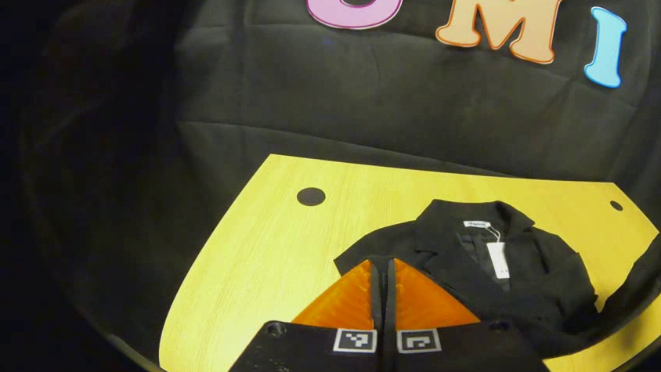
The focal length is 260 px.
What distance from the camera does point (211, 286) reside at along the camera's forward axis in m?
0.284

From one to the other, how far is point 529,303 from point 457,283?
11.3 centimetres

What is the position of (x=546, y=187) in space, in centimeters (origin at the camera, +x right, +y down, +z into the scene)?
(53.1, 2.7, 44.8)

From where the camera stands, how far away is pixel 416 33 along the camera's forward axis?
0.438m

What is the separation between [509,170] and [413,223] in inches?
16.92

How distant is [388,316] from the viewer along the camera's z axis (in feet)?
0.288

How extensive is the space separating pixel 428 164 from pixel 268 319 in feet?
1.923

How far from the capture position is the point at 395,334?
7.4cm

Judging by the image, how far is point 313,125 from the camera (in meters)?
0.672

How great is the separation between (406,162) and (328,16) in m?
0.496

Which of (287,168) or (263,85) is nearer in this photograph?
(287,168)

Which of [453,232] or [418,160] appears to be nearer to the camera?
[453,232]

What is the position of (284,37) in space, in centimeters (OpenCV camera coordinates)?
(-14.5, -42.6, 53.6)

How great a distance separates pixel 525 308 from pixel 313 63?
712 millimetres

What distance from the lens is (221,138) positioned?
29.56 inches

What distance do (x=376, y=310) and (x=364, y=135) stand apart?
1.977 ft

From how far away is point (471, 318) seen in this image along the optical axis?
0.076 meters

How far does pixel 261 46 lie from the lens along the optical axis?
56.5 cm

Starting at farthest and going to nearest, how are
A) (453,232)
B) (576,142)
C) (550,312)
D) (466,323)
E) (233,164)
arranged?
(233,164)
(576,142)
(453,232)
(550,312)
(466,323)

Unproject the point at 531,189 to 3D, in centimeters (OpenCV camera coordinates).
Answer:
(47.6, 2.7, 45.4)

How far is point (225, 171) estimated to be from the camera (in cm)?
82.2

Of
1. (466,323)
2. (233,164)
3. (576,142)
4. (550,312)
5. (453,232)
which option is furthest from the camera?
(233,164)

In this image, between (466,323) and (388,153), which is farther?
(388,153)
